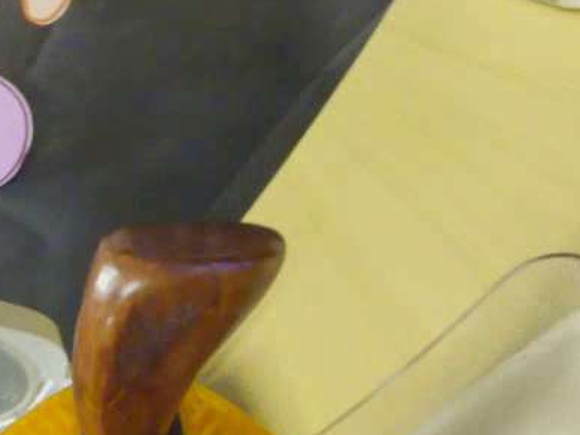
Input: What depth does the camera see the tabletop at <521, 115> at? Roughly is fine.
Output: ~37 centimeters.
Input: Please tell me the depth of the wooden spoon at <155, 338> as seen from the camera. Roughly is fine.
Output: ~8 centimeters.
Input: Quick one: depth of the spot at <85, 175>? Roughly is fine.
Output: ~65 centimeters.
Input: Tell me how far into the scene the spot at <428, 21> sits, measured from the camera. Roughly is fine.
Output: ~50 centimeters.
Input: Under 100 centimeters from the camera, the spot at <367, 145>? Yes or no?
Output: Yes.
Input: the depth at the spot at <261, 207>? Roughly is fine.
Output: ~64 centimeters.
